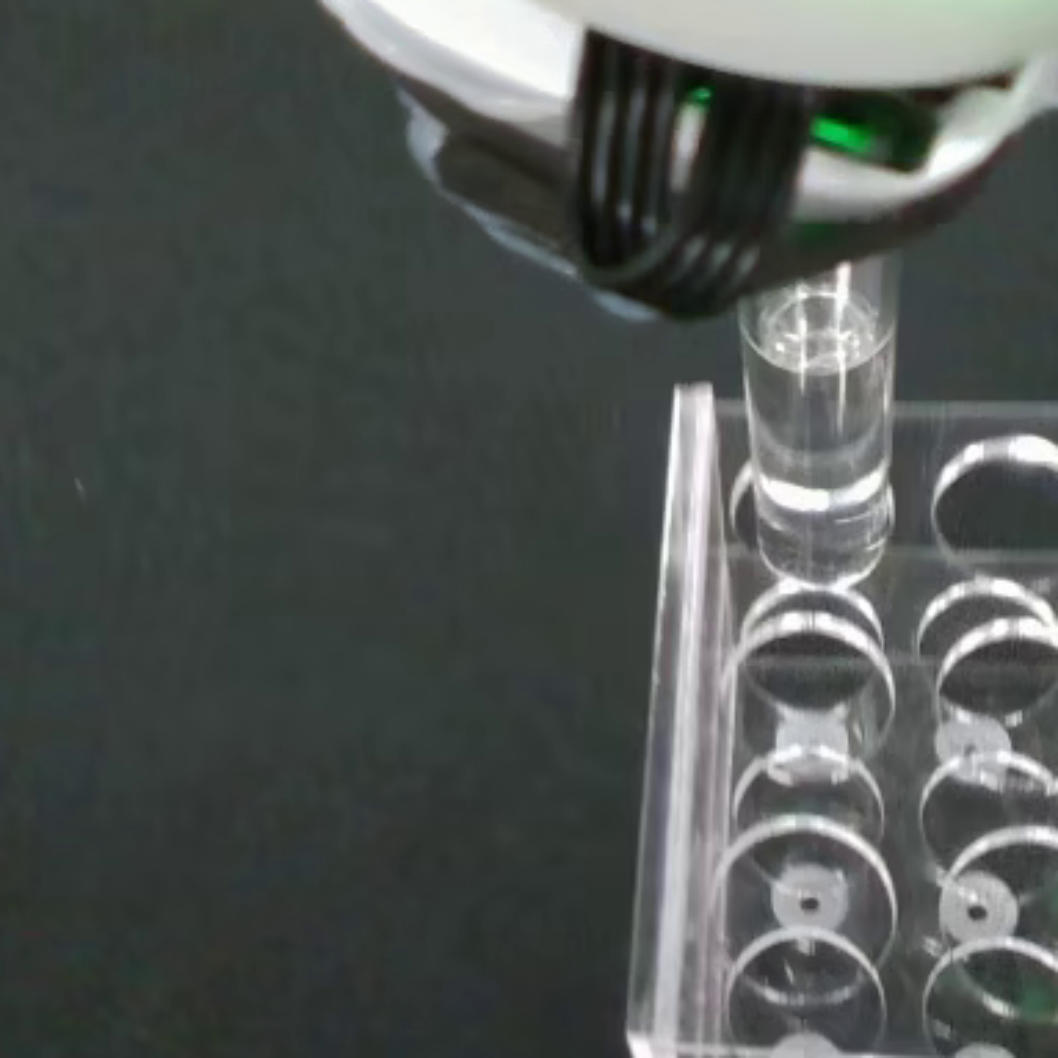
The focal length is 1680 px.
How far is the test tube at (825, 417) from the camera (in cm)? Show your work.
True size ≈ 1.6 cm
Endpoints: (747, 417), (890, 417)
Size in the image = 890 − 747 = 143 px
Depth = focal length × true size ÷ size in the image = 1680 × 1.6 ÷ 143 = 18.8 cm
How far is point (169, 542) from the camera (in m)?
0.301
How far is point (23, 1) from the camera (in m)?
0.381
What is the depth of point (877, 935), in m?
0.247
